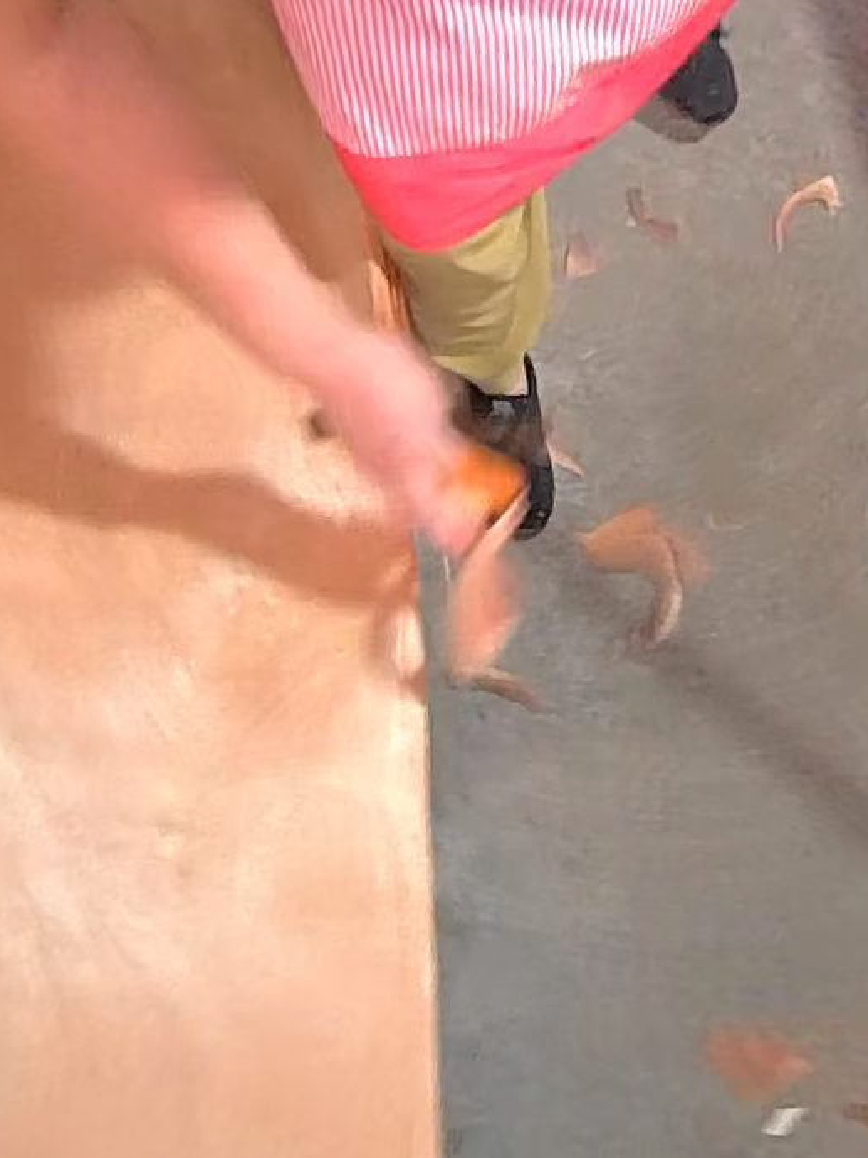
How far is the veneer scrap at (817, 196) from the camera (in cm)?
123.9
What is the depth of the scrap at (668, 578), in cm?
113.0
